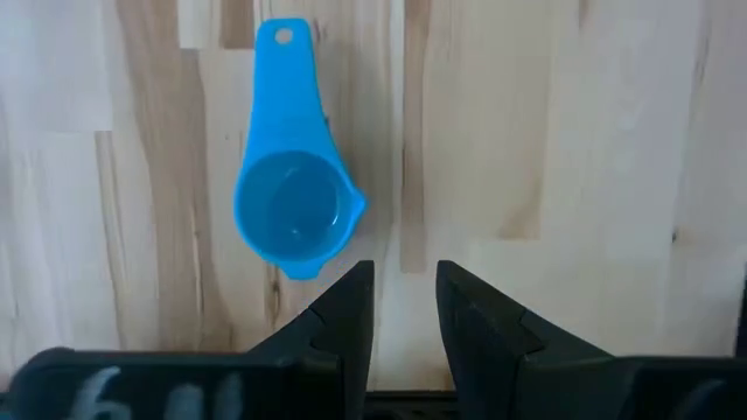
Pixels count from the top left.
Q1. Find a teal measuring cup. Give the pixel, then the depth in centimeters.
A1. 292,210, 22.4 centimetres

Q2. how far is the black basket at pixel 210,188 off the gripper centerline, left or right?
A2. black basket not found

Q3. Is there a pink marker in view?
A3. no

